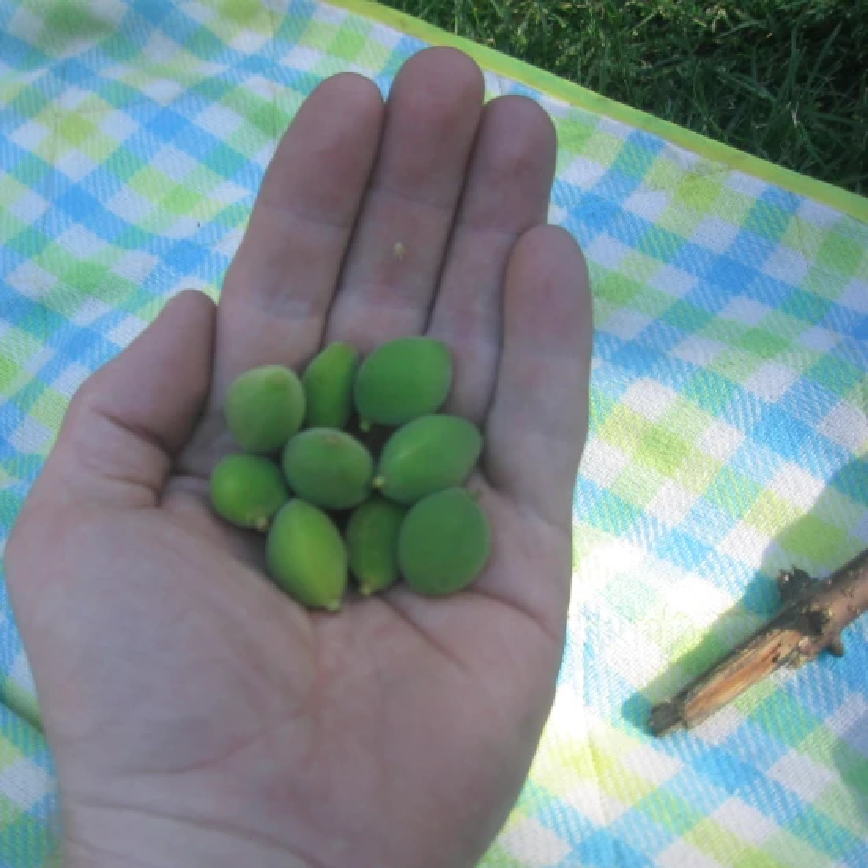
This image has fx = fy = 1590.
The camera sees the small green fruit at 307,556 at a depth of 13.2 inches.
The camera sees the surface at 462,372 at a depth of 14.6 inches.
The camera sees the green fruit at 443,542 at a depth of 13.1 inches.
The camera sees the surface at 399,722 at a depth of 12.5 inches.
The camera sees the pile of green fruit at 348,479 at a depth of 13.8 inches.
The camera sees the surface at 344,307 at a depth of 15.2 inches.
